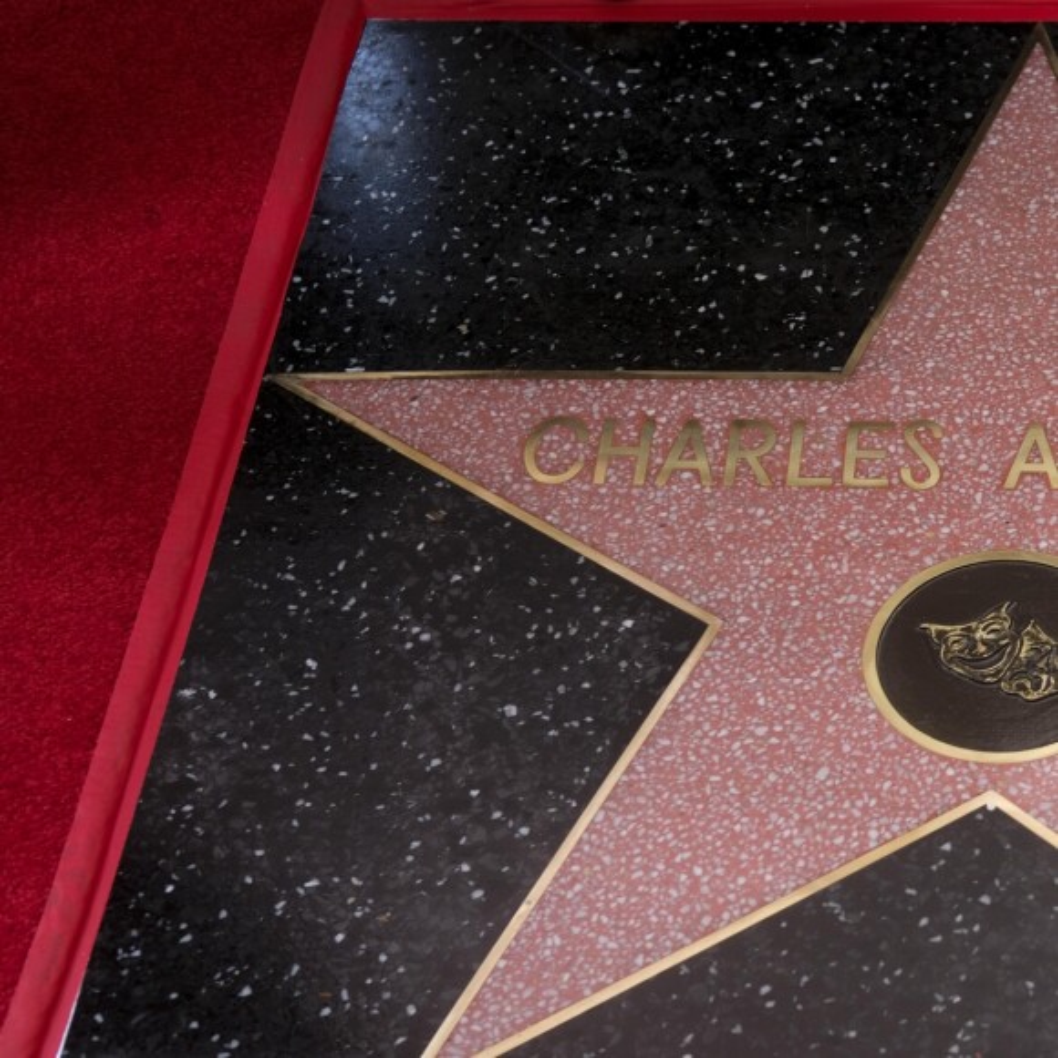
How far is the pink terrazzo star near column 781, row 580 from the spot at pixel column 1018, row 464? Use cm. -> 14.5 centimetres.
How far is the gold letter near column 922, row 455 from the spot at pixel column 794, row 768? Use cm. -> 19.0 centimetres.
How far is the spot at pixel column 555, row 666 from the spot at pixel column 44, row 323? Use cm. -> 38.5 centimetres.
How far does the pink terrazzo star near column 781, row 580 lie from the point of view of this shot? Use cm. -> 104.9 centimetres.
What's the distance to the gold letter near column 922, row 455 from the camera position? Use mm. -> 1069 millimetres.
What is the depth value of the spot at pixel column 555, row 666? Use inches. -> 41.1 inches.
